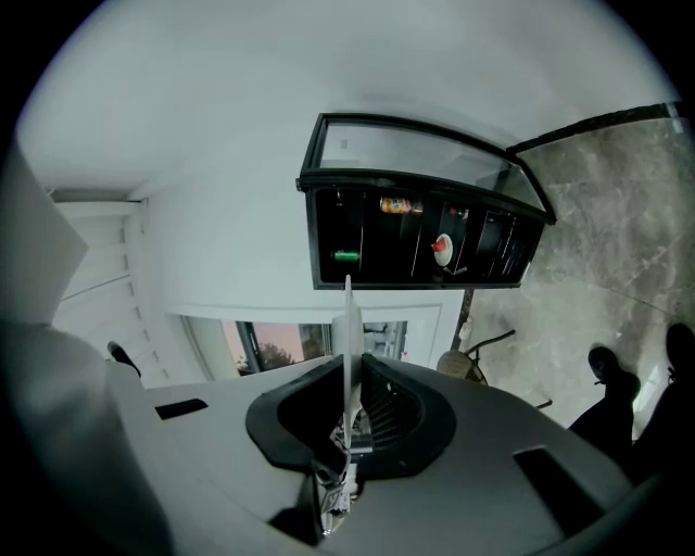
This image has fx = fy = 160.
**Question:** For this image, is the camera closer to the spot at 252,134 or not, when compared with the spot at 483,200? Write 1 for yes and 0 for no.
**Answer:** 0

**Question:** From where this photo was taken, how far away is the spot at 481,241, in inches? Tell me briefly.
**Answer:** The spot at 481,241 sits about 26.1in away.

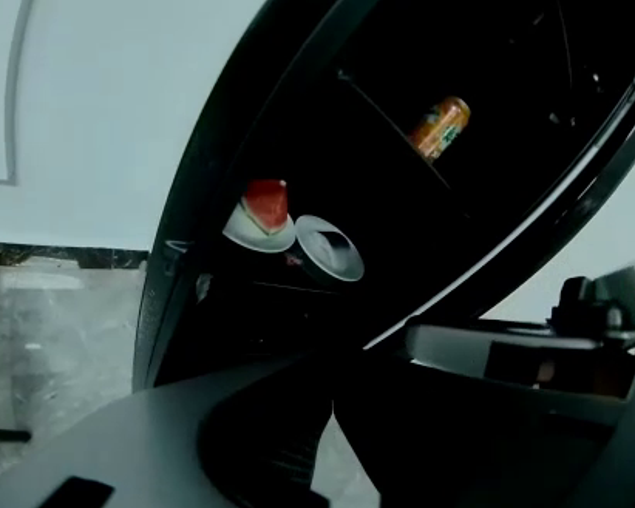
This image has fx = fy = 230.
**Question:** For this image, is the camera closer to the spot at 481,343 or not, when compared with the spot at 113,204? Write 1 for yes and 0 for no.
**Answer:** 1

**Question:** From where this photo was taken, how far away is the spot at 121,215, in inches? Tell me briefly.
**Answer:** The spot at 121,215 sits about 15.8in away.

